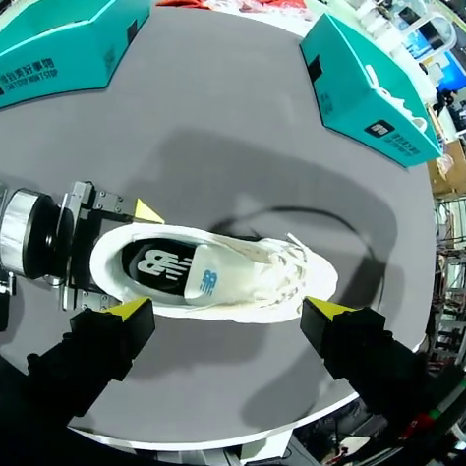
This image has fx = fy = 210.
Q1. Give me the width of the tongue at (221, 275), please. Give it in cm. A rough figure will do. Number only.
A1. 6

